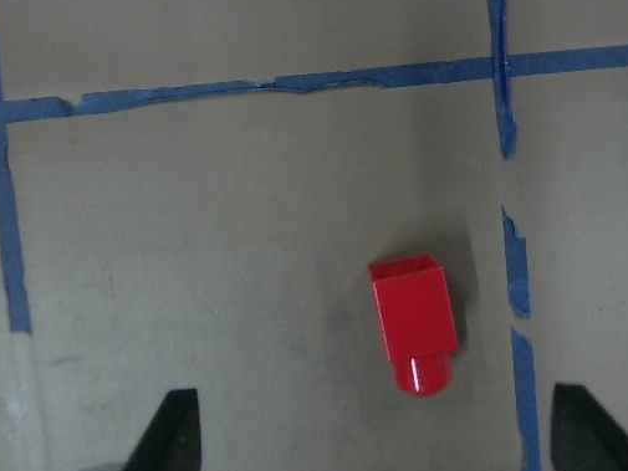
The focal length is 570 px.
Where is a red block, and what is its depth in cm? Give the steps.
Pixel: (410, 293)
Opposite edges: (382, 333), (452, 319)
Apparent size = √((452 - 382)² + (333 - 319)²) = 71 px
Real size ≈ 3.1 cm
Distance from the camera = focal length · real size / apparent size = 570 · 3.1 / 71 = 24.9 cm
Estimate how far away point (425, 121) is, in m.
0.269
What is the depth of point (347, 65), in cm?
26.6
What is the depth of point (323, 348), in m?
0.277
